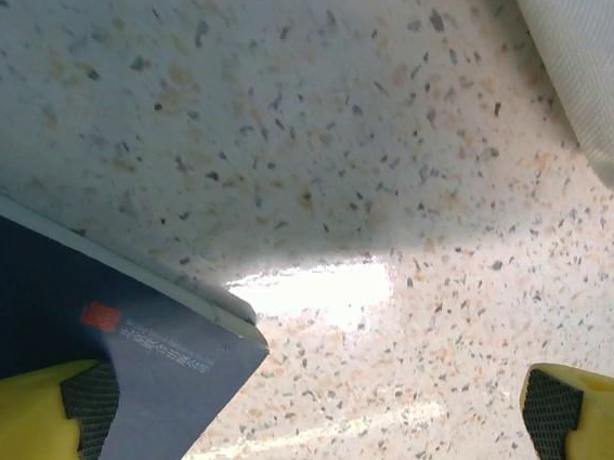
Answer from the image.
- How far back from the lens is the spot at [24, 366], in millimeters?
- I'd estimate 89 millimeters.
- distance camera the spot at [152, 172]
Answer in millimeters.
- Somewhere near 90 millimeters.
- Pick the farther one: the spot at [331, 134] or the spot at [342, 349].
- It's the spot at [342, 349].
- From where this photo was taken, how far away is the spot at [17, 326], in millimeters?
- The spot at [17, 326] sits about 86 millimeters away.
